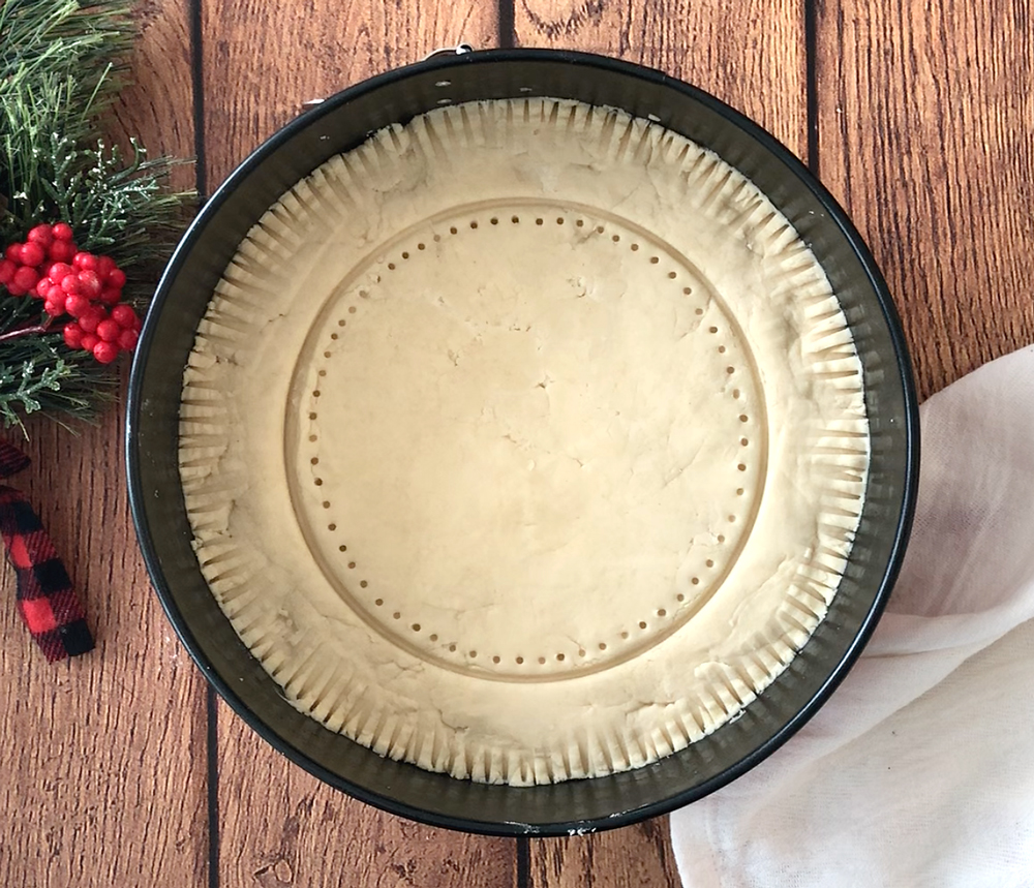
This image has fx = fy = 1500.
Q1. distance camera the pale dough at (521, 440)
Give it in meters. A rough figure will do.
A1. Maybe 0.52 meters.

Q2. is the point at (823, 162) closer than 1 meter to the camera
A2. yes

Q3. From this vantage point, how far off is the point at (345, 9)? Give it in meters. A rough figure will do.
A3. That's 0.52 meters.

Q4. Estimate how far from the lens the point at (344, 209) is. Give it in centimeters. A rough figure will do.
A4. 52 centimeters or so.

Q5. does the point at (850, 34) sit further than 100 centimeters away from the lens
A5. no

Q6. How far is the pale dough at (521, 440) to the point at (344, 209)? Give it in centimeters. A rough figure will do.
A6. 10 centimeters

